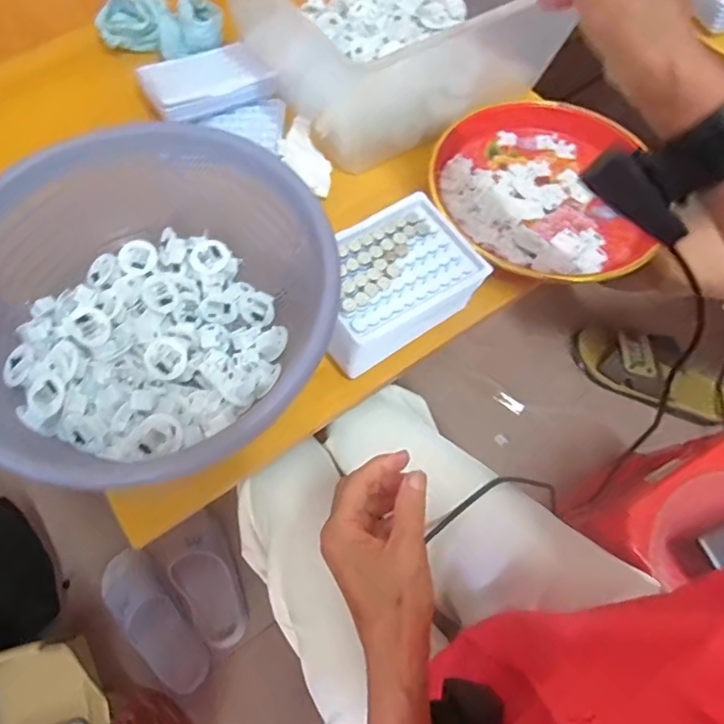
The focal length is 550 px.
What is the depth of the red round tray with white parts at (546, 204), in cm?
54.0
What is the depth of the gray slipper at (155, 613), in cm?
81.9
